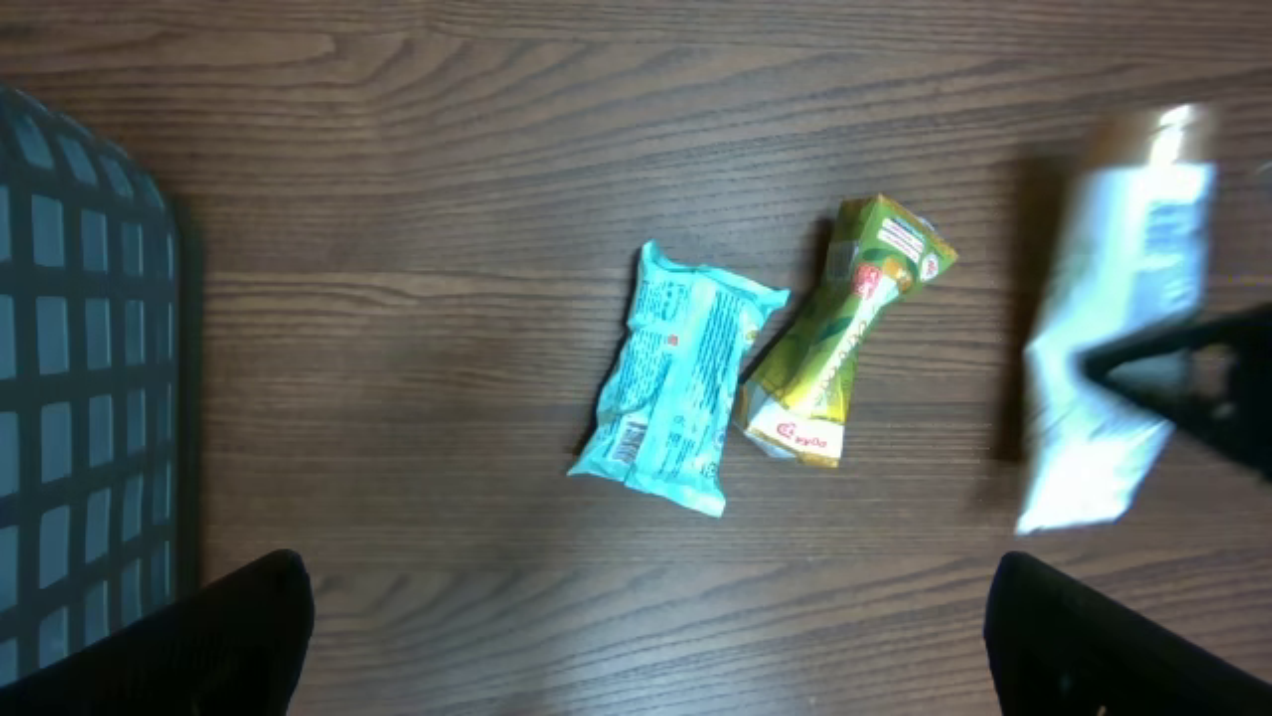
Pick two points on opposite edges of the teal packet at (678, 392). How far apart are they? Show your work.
Physical size ≈ 12.0 cm
Endpoints: (646, 491), (718, 269)
Size in the image = √((718 − 646)² + (491 − 269)²) = 233 px
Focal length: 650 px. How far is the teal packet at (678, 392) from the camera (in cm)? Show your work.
Depth = focal length × physical size ÷ size in the image = 650 × 12.0 ÷ 233 = 33.5 cm
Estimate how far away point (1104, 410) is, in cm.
32.8
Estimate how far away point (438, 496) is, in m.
0.350
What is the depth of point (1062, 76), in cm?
36.1
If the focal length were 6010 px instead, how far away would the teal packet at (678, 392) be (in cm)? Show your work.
Depth = focal length × physical size ÷ size in the image = 6010 × 12.0 ÷ 233 = 309.5 cm
